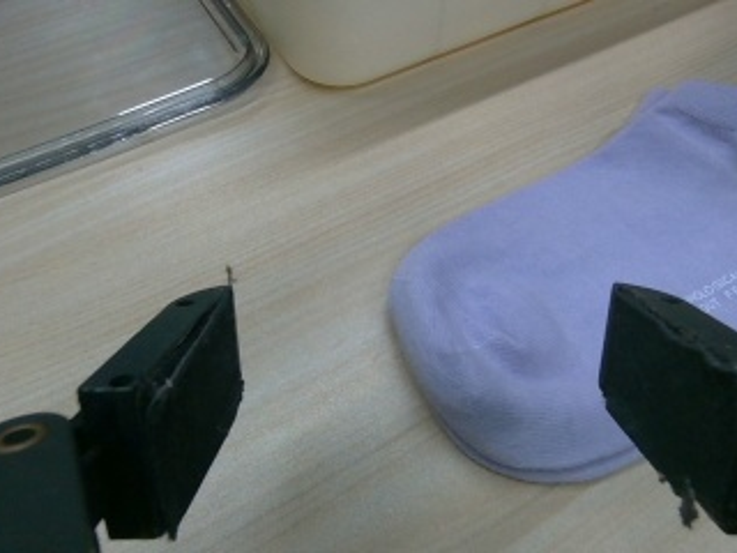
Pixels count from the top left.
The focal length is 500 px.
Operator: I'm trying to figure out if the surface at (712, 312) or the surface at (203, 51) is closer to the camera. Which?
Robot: surface at (712, 312)
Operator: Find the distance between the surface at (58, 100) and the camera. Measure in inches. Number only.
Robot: 8.0
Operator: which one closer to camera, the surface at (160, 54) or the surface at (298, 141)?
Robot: surface at (298, 141)
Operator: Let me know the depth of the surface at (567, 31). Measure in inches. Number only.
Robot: 8.3
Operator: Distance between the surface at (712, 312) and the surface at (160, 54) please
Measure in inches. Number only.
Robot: 9.0
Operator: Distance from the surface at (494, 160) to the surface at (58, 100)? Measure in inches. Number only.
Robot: 6.9
